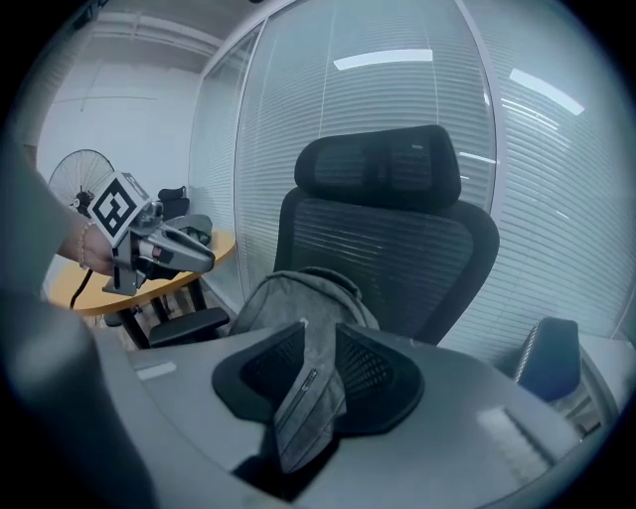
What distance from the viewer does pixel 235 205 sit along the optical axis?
0.77 m

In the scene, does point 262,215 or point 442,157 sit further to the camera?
point 262,215

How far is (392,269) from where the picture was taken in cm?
30.0

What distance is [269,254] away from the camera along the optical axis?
0.72m

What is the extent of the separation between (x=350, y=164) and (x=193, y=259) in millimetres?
350

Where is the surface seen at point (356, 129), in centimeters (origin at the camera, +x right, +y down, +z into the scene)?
(11.5, -38.1, 38.5)

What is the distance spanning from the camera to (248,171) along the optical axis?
2.207ft

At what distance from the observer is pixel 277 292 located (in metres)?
0.33

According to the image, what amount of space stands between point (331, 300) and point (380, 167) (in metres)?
0.28

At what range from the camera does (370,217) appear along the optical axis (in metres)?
0.32

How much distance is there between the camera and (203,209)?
1.06 meters

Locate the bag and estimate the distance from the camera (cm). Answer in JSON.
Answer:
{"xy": [288, 299], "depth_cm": 31.9}

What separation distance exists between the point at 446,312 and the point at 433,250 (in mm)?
118

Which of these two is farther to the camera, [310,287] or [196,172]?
[196,172]

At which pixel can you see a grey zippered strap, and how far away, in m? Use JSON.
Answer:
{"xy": [304, 390], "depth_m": 0.224}

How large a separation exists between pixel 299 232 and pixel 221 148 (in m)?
0.89

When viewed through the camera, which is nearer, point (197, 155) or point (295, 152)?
point (295, 152)

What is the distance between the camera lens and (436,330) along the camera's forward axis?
21.4 centimetres

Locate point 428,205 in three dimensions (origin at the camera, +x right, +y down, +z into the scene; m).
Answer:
(0.195, -0.083, 0.227)
